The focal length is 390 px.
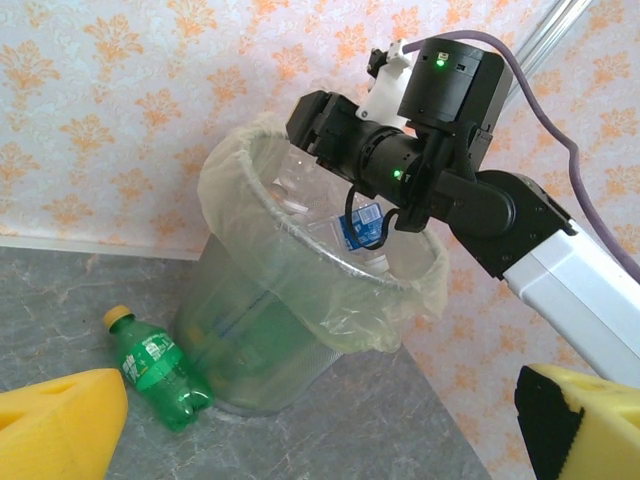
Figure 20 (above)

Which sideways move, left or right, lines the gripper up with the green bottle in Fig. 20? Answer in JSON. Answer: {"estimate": "left"}
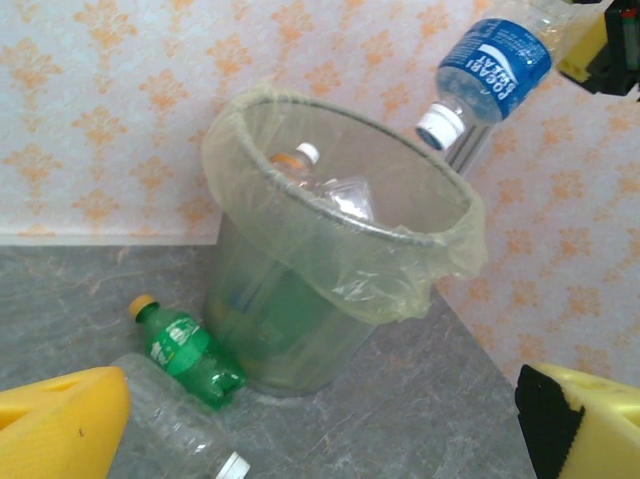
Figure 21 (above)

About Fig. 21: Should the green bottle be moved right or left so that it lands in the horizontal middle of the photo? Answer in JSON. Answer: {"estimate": "right"}
